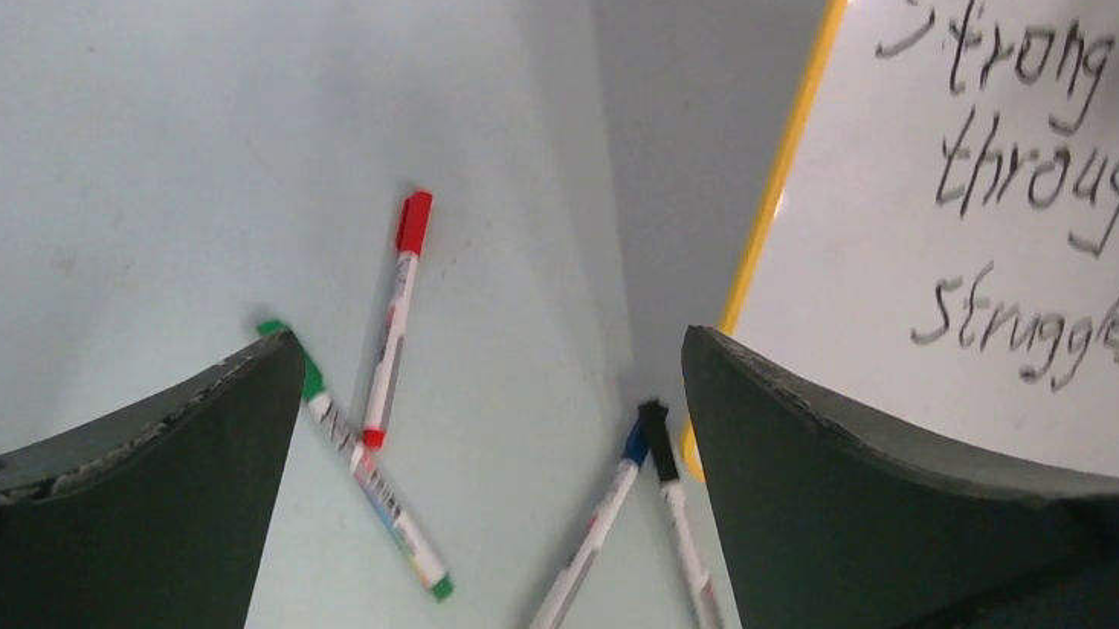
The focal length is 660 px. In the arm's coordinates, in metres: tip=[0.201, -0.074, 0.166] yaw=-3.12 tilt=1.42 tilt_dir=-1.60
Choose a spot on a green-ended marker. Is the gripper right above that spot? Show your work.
Green-ended marker: pixel (405, 530)
Going straight down, the gripper lands at: (371, 492)
Error right in the picture ≈ 0.016 m
Error up in the picture ≈ -0.014 m
Picture right, in the arm's axes = (cos(yaw), sin(yaw)) = (cos(-3.12), sin(-3.12)) = (-1.000, -0.022)
Picture up, in the arm's axes = (-sin(yaw), cos(yaw)) = (0.022, -1.000)
Move = error right × picture right + error up × picture up = 0.016 × (-1.000, -0.022) + (-0.014) × (0.022, -1.000) = (-0.016, 0.014) m
Goal = tip + move = (0.201, -0.074) + (-0.016, 0.014) = (0.185, -0.060) m
Length of the move = √((-0.016)² + 0.014²) = 0.021 m
Lined up (within 0.02 m)? 0.021 ≥ 0.02, so no
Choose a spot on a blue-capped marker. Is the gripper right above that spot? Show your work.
Blue-capped marker: pixel (612, 499)
Going straight down, the gripper lands at: (371, 492)
Error right in the picture ≈ 0.118 m
Error up in the picture ≈ 0.005 m
Picture right, in the arm's axes = (cos(yaw), sin(yaw)) = (cos(-3.12), sin(-3.12)) = (-1.000, -0.022)
Picture up, in the arm's axes = (-sin(yaw), cos(yaw)) = (0.022, -1.000)
Move = error right × picture right + error up × picture up = 0.118 × (-1.000, -0.022) + 0.005 × (0.022, -1.000) = (-0.118, -0.008) m
Goal = tip + move = (0.201, -0.074) + (-0.118, -0.008) = (0.083, -0.082) m
Length of the move = √((-0.118)² + (-0.008)²) = 0.118 m
Lined up (within 0.02 m)? 0.118 ≥ 0.02, so no
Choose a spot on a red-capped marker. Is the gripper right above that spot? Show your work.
Red-capped marker: pixel (414, 217)
Going straight down, the gripper lands at: (371, 492)
Error right in the picture ≈ 0.010 m
Error up in the picture ≈ 0.142 m
Picture right, in the arm's axes = (cos(yaw), sin(yaw)) = (cos(-3.12), sin(-3.12)) = (-1.000, -0.022)
Picture up, in the arm's axes = (-sin(yaw), cos(yaw)) = (0.022, -1.000)
Move = error right × picture right + error up × picture up = 0.010 × (-1.000, -0.022) + 0.142 × (0.022, -1.000) = (-0.007, -0.142) m
Goal = tip + move = (0.201, -0.074) + (-0.007, -0.142) = (0.194, -0.216) m
Length of the move = √((-0.007)² + (-0.142)²) = 0.142 m
Lined up (within 0.02 m)? 0.142 ≥ 0.02, so no
